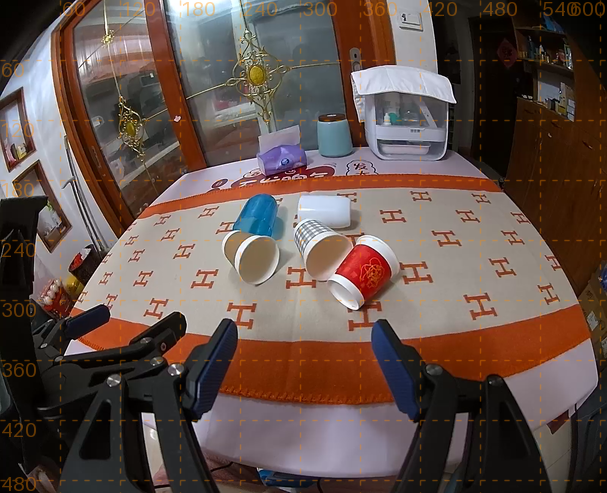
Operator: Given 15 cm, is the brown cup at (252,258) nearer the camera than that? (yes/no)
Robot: No.
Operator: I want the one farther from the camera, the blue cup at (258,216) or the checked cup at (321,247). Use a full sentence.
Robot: Between the blue cup at (258,216) and the checked cup at (321,247), the greater distance from the camera belongs to the blue cup.
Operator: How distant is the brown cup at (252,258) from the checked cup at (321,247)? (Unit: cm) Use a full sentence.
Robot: The segment joining the checked cup at (321,247) and the brown cup at (252,258) has a length of 10.2 cm.
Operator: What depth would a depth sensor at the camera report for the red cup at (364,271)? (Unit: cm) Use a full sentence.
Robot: The picture puts the red cup at (364,271) at a depth of 26.5 cm.
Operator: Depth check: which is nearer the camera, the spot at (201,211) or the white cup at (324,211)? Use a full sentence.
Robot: Of the spot at (201,211) and the white cup at (324,211), nearest the camera position is the white cup at (324,211).
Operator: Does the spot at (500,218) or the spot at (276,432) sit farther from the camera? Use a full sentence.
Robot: Ranking the spot at (500,218) and the spot at (276,432) by depth, the farther comes out as the spot at (500,218).
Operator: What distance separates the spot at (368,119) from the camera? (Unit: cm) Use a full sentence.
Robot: The picture puts the spot at (368,119) at a depth of 57.6 cm.
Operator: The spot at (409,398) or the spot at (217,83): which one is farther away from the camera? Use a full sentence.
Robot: Of the spot at (409,398) and the spot at (217,83), the camera is farther from the spot at (217,83).
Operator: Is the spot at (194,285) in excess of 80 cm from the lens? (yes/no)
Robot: No.
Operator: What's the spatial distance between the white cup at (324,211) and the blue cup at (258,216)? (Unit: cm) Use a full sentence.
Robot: Going straight from the white cup at (324,211) to the blue cup at (258,216) covers 11.4 cm.
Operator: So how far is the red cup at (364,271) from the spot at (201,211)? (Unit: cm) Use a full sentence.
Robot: Measured in 3D, the distance from the red cup at (364,271) to the spot at (201,211) is 48.1 cm.
